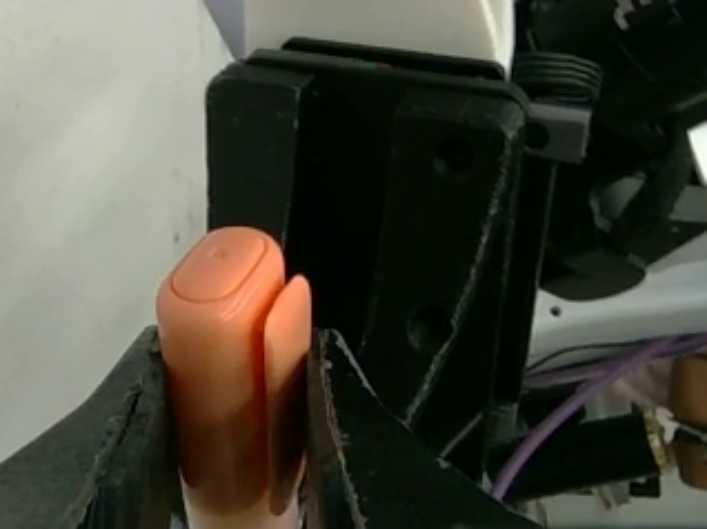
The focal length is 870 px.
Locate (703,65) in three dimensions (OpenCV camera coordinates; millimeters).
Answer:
(91, -52, 226)

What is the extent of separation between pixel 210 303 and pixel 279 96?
0.065 metres

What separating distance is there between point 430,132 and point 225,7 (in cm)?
56.5

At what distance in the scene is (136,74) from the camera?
0.518 m

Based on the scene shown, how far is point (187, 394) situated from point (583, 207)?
19.4 cm

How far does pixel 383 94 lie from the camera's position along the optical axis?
0.566ft

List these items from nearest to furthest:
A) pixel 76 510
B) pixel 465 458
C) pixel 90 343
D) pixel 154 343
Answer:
pixel 76 510 < pixel 154 343 < pixel 465 458 < pixel 90 343

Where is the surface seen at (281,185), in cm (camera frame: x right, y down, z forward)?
(-1.5, -1.6, 17.4)

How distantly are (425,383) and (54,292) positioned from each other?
0.909ft

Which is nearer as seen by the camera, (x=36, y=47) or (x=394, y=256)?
(x=394, y=256)

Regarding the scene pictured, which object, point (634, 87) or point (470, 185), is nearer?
point (470, 185)

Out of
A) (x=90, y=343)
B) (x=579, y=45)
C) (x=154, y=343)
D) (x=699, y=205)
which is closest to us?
(x=154, y=343)

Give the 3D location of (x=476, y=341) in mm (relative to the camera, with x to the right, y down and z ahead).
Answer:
(25, 15, 181)

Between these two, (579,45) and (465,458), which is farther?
(579,45)

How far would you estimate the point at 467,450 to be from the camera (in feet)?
0.631

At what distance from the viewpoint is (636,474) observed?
0.900 meters

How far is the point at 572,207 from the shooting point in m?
0.287

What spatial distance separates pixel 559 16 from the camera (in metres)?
0.231

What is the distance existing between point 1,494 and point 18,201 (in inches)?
13.29

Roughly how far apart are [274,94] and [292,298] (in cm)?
5.7

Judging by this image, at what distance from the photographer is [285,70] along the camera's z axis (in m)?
0.179

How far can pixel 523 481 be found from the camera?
927 millimetres

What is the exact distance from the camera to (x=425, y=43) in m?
0.180
